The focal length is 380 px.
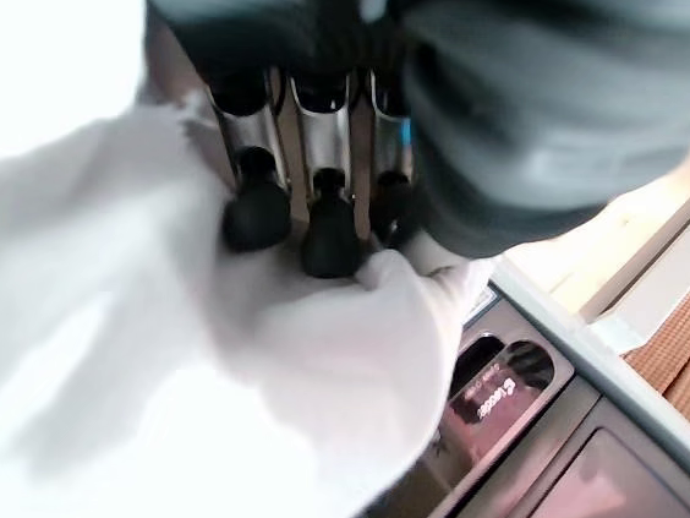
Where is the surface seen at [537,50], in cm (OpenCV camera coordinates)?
(2.3, -2.5, 4.9)

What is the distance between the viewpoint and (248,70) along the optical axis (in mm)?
97

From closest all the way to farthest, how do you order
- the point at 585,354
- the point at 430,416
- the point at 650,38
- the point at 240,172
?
the point at 650,38 < the point at 430,416 < the point at 240,172 < the point at 585,354

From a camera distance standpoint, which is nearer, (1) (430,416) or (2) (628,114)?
(2) (628,114)

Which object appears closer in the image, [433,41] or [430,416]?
[433,41]

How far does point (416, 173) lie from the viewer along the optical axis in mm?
81

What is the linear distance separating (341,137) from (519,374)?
1.055 feet

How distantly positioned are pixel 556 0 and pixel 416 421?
7.6 cm

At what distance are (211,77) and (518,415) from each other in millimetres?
349

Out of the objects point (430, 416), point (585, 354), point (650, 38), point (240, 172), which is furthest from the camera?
point (585, 354)

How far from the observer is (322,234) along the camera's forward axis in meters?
0.102

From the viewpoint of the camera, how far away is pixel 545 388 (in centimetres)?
34.3

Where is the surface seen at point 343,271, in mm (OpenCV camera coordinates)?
(0, 3, 98)

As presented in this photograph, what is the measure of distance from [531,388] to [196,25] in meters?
0.367

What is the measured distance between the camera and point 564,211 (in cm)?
6.8

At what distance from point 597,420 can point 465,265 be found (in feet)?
1.126

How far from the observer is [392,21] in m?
0.065

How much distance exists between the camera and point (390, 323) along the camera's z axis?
8.9 centimetres

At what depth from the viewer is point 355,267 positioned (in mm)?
100

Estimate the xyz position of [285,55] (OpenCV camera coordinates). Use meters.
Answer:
(-0.012, -0.042, 0.085)

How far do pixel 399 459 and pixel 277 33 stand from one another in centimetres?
9.4

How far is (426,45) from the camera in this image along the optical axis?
0.063 meters
